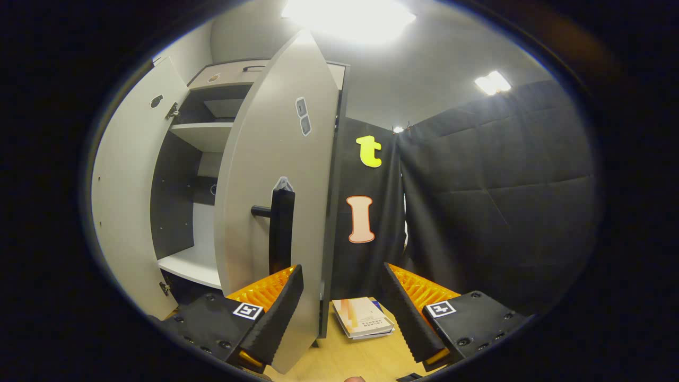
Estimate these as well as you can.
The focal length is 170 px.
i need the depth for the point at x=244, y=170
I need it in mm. 143 mm.
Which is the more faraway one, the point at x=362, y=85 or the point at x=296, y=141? The point at x=362, y=85.
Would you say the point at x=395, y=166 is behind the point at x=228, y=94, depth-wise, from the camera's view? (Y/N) Y.
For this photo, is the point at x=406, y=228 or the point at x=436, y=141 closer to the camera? The point at x=436, y=141.
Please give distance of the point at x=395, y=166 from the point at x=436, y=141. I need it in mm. 371 mm.
